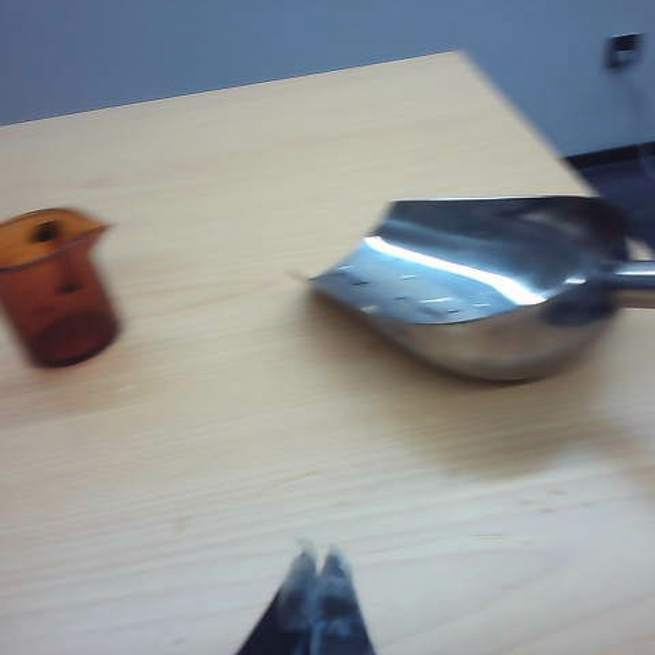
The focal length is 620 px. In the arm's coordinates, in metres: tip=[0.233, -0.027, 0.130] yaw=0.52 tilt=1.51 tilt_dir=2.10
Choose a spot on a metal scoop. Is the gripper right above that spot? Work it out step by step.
Metal scoop: at (479, 287)
Where the gripper would land: below the image
Offset right in the image ≈ 0.047 m
Offset up in the image ≈ 0.214 m
Image right, in the arm's axes = (cos(yaw), sin(yaw)) = (cos(0.52), sin(0.52)) = (0.868, 0.497)
Image up, in the arm's axes = (-sin(yaw), cos(yaw)) = (-0.497, 0.868)
Move = offset right * image right + offset up * image up = 0.047 * (0.868, 0.497) + 0.214 * (-0.497, 0.868) = (-0.066, 0.209) m
Target = tip + move = (0.233, -0.027) + (-0.066, 0.209) = (0.167, 0.182) m
Length of the move = sqrt((-0.066)^2 + 0.209^2) = 0.219 m
Lined up (within 0.02 m)? 0.219 >= 0.02, so no
